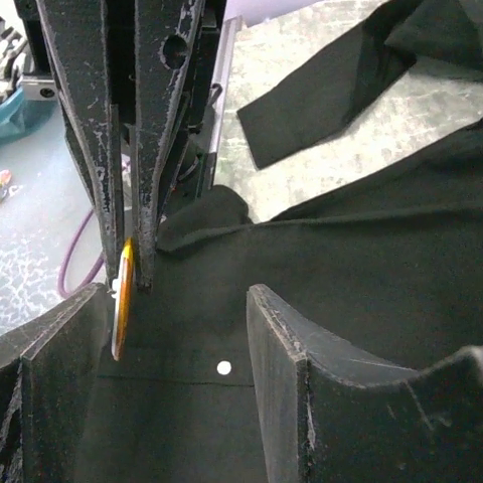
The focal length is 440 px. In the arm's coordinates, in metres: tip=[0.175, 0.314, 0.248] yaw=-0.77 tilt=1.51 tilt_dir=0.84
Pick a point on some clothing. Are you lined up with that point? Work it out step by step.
Clothing: pixel (447, 257)
Going straight down, the gripper lands at: (327, 434)
Gap right in the image ≈ 0.115 m
Gap up in the image ≈ 0.117 m
Image right, in the arm's axes = (cos(yaw), sin(yaw)) = (cos(-0.77), sin(-0.77)) = (0.718, -0.696)
Image up, in the arm's axes = (-sin(yaw), cos(yaw)) = (0.696, 0.718)
Move = gap right × image right + gap up × image up = 0.115 × (0.718, -0.696) + 0.117 × (0.696, 0.718) = (0.164, 0.004) m
New position = tip + move = (0.175, 0.314) + (0.164, 0.004) = (0.339, 0.318) m
Distance to move = √(0.164² + 0.004²) = 0.164 m
Lined up (within 0.02 m)? 0.164 ≥ 0.02, so no
